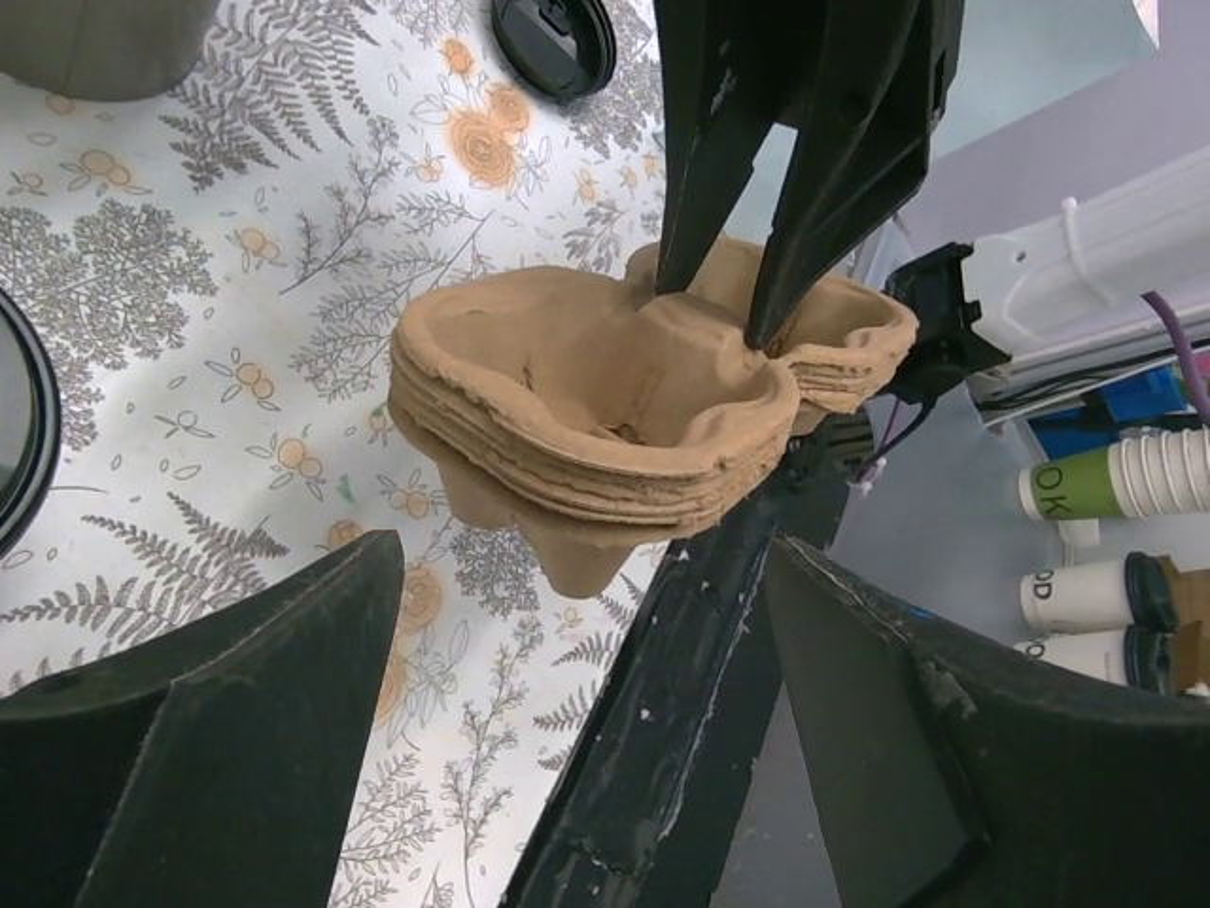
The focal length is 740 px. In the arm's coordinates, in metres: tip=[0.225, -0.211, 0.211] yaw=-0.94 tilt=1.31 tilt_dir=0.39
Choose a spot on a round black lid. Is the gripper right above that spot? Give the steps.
Round black lid: at (40, 449)
Going straight down, the gripper lands at: (260, 630)
Gap right in the image ≈ -0.087 m
Gap up in the image ≈ 0.023 m
Image right, in the arm's axes = (cos(yaw), sin(yaw)) = (cos(-0.94), sin(-0.94)) = (0.590, -0.808)
Image up, in the arm's axes = (-sin(yaw), cos(yaw)) = (0.808, 0.590)
Move = gap right · image right + gap up · image up = -0.087 · (0.590, -0.808) + 0.023 · (0.808, 0.590) = (-0.033, 0.084) m
Goal = tip + move = (0.225, -0.211) + (-0.033, 0.084) = (0.192, -0.127) m
Distance to move = √((-0.033)² + 0.084²) = 0.090 m
Lined up (within 0.02 m)? 0.090 ≥ 0.02, so no
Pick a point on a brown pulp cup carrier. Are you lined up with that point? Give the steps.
Brown pulp cup carrier: at (656, 379)
Going straight down, the gripper lands at: (260, 630)
Gap right in the image ≈ 0.065 m
Gap up in the image ≈ 0.074 m
Image right, in the arm's axes = (cos(yaw), sin(yaw)) = (cos(-0.94), sin(-0.94)) = (0.590, -0.808)
Image up, in the arm's axes = (-sin(yaw), cos(yaw)) = (0.808, 0.590)
Move = gap right · image right + gap up · image up = 0.065 · (0.590, -0.808) + 0.074 · (0.808, 0.590) = (0.098, -0.009) m
Goal = tip + move = (0.225, -0.211) + (0.098, -0.009) = (0.323, -0.220) m
Distance to move = √(0.098² + (-0.009)²) = 0.098 m
Lined up (within 0.02 m)? 0.098 ≥ 0.02, so no
